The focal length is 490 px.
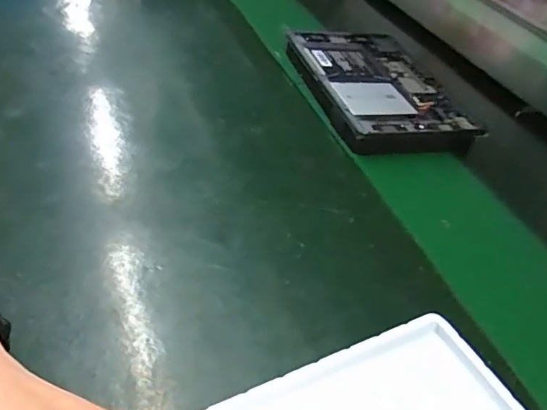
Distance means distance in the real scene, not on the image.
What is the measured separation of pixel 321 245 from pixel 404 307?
0.083 meters

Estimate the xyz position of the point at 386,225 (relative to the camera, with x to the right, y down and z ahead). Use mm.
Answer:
(97, 18, 415)

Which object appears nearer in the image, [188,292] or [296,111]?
[188,292]

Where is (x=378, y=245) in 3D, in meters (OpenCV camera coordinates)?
(0.086, 0.033, 0.393)

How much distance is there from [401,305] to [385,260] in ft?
0.153

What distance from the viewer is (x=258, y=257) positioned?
37.2cm

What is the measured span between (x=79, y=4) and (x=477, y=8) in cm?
93.3

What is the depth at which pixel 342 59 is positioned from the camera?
25.69 inches

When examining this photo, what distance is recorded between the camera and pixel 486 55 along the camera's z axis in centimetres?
112.7

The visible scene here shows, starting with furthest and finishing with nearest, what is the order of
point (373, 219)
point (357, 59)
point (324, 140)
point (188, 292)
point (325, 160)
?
point (357, 59), point (324, 140), point (325, 160), point (373, 219), point (188, 292)

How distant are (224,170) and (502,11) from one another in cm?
104.2

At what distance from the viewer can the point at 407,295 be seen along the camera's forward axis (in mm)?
354

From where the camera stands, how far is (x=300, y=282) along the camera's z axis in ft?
1.178

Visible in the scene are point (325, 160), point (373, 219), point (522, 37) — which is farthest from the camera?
point (522, 37)

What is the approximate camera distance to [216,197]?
42.1cm

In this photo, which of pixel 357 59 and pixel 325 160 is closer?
pixel 325 160

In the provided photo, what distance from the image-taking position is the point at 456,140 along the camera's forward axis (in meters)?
0.534

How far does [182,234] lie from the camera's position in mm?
381

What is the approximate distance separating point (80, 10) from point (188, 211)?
57.1cm

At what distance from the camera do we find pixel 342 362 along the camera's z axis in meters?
0.305

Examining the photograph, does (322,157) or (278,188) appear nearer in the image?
(278,188)

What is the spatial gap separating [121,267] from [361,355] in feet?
0.575

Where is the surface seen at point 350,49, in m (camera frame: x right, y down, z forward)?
(0.108, -0.220, 0.687)
